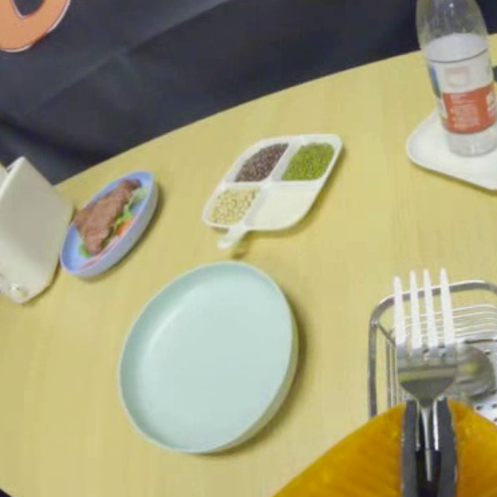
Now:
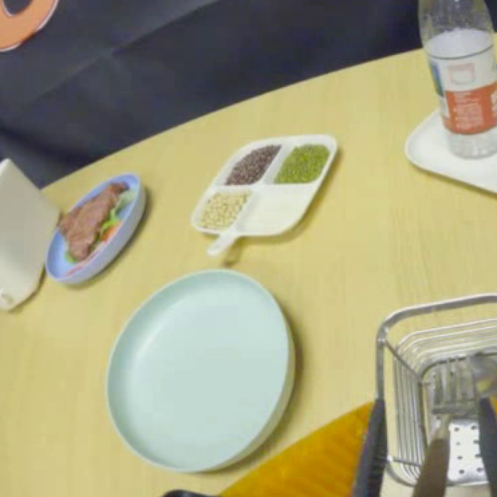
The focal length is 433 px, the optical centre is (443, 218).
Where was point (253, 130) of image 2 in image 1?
[261, 129]
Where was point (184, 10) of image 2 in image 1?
[193, 11]
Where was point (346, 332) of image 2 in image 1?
[347, 321]
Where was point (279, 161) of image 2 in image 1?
[286, 159]
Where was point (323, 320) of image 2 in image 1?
[326, 309]
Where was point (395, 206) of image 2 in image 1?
[396, 203]
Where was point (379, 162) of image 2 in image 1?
[381, 160]
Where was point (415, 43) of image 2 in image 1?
[415, 46]
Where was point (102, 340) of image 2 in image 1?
[114, 331]
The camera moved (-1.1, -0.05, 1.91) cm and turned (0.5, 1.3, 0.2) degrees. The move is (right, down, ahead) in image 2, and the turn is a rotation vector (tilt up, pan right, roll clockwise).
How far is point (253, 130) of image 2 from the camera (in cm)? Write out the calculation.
Same point in image 1: (261, 129)
Lens distortion: too large to triangulate
Depth ≈ 58.5 cm
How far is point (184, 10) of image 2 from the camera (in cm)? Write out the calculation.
Same point in image 1: (193, 11)
Lens distortion: too large to triangulate
Depth ≈ 60.8 cm
